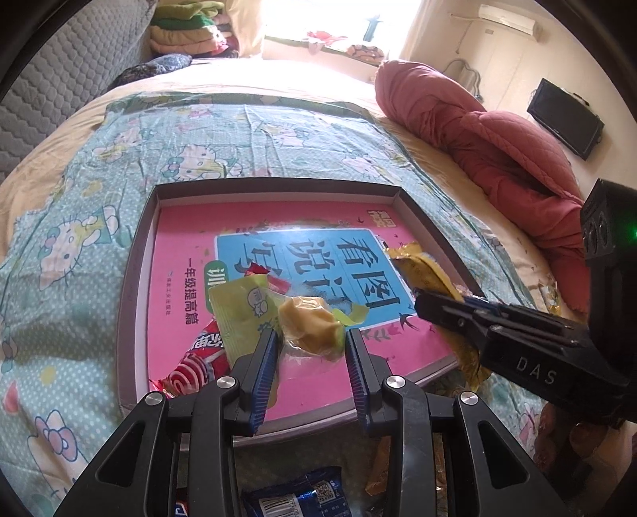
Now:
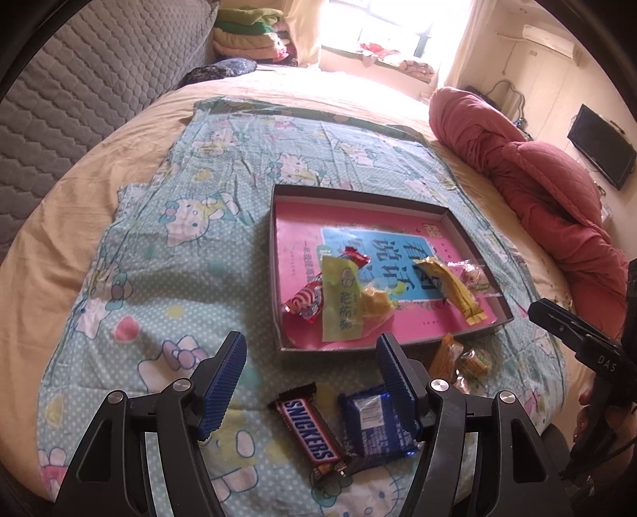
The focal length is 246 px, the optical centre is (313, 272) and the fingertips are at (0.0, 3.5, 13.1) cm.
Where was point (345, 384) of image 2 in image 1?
[248, 475]
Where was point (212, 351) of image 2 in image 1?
[77, 433]
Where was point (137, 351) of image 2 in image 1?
[23, 425]
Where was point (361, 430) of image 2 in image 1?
out of view
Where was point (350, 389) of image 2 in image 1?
[257, 482]
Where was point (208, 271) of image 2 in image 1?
[72, 320]
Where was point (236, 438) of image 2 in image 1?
out of view
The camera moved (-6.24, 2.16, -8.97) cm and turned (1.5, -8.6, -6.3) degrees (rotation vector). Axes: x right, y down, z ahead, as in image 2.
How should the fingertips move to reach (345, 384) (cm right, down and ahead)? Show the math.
Same point in image 1: (248, 475)
Lens distortion: too large to triangulate
Depth ~ 19.5 cm
Right of the camera ~ 2.7 cm
Down from the camera ~ 9.6 cm
From the fingertips = (right, down, depth) - fingertips = (2.7, 9.6, 19.5) - (0.0, 3.5, 13.1) = (2.7, 6.1, 6.4) cm
Between the fingers? no
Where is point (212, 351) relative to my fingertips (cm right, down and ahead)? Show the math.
Same point in image 1: (77, 433)
Lens distortion: too large to triangulate
Depth ~ 18.0 cm
Right of the camera ~ -8.2 cm
Down from the camera ~ 6.4 cm
From the fingertips = (right, down, depth) - fingertips = (-8.2, 6.4, 18.0) - (0.0, 3.5, 13.1) = (-8.2, 2.9, 4.9) cm
Between the fingers? no
